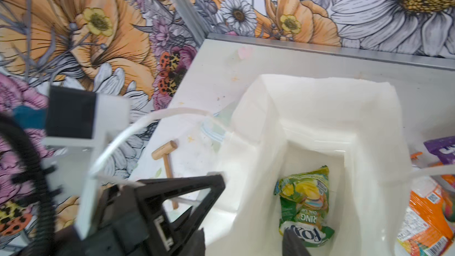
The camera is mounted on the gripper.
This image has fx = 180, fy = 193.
The correct sideways move for the gripper to line up with the green-yellow packet is to the right.
To place the orange packets at the green-yellow packet, the robot would have to move it horizontally to the left in the image.
